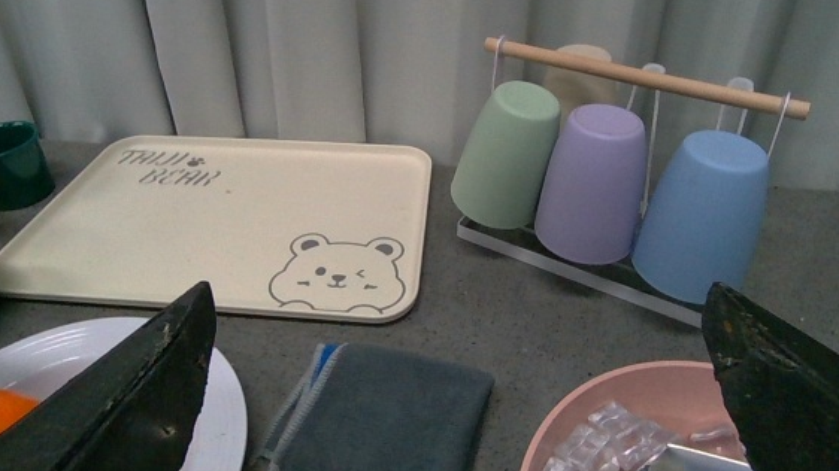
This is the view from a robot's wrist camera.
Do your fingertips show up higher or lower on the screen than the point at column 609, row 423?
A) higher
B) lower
A
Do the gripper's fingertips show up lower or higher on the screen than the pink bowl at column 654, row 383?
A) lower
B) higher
B
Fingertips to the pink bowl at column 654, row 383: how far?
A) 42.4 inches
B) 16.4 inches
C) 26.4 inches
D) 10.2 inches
D
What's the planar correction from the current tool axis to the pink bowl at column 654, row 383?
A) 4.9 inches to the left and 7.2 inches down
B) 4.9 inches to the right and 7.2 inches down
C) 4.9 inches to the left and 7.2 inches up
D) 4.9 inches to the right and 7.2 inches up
B
